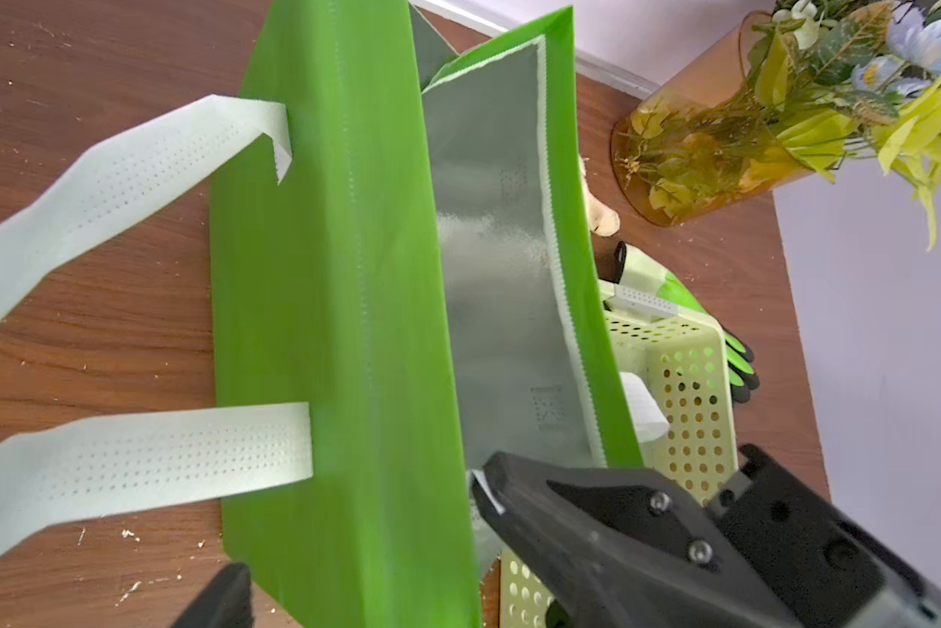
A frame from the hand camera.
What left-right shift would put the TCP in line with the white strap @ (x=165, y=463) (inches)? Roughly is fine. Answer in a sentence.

The horizontal offset in the image from the tool tip to the white strap @ (x=165, y=463) is 3 inches left.

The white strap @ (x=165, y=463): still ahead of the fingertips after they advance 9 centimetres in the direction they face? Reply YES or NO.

NO.

